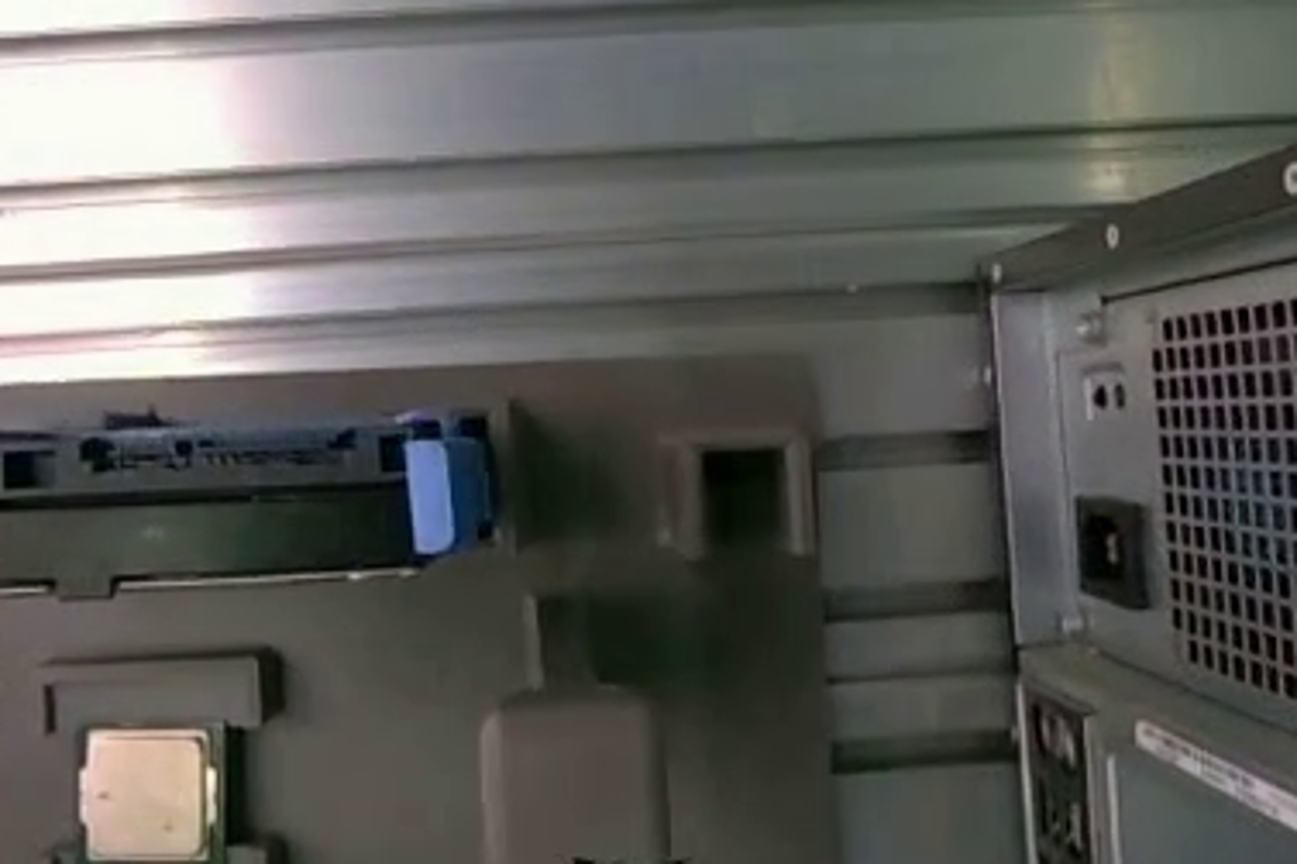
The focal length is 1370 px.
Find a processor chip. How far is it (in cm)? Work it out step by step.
Position in the image: (153, 810)
Opposite edges: (80, 796), (218, 796)
Apparent span = 218 - 80 = 138 px
Real span ≈ 3.4 cm
Depth = focal length × real span / apparent span = 1370 × 3.4 / 138 = 33.8 cm
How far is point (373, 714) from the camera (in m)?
0.346
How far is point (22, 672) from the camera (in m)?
0.345
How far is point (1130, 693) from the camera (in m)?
0.291
